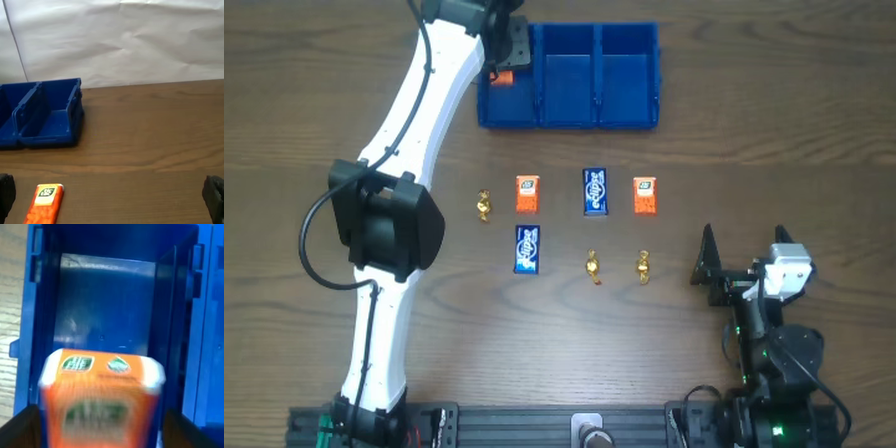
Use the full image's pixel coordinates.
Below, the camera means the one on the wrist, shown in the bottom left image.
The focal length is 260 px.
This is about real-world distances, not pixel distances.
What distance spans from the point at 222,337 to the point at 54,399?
19.5cm

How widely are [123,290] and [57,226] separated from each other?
8.1 centimetres

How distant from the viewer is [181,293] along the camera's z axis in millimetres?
159

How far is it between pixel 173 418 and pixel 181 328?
0.083m

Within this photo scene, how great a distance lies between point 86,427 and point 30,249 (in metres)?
0.098

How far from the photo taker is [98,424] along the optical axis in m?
0.078

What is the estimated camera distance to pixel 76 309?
0.713 feet

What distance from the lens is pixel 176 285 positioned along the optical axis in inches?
6.69

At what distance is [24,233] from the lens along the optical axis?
21.3 centimetres

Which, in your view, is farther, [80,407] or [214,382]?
[214,382]

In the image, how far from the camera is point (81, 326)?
218 mm

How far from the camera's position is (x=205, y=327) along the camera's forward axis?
147mm

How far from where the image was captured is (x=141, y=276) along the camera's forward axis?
0.731 feet

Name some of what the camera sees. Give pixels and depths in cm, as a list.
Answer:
- orange candy box [101, 397]: 7.5 cm

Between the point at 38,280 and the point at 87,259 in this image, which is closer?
the point at 38,280

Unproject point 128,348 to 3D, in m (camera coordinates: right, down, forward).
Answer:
(0.014, 0.011, 0.223)

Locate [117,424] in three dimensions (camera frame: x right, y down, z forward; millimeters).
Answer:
(2, 26, 78)

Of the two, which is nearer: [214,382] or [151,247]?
[151,247]
